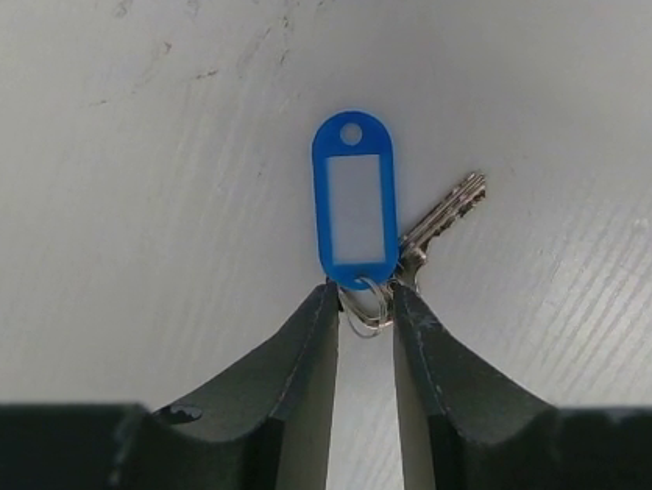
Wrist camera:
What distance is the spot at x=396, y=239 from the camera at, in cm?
Around 16.4 cm
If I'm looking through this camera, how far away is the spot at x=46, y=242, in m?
Around 0.190 m
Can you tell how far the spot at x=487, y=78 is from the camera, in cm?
Around 15.9 cm
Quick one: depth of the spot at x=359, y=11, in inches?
Around 6.3 in
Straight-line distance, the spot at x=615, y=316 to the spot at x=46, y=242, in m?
Around 0.168 m
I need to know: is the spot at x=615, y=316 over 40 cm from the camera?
No
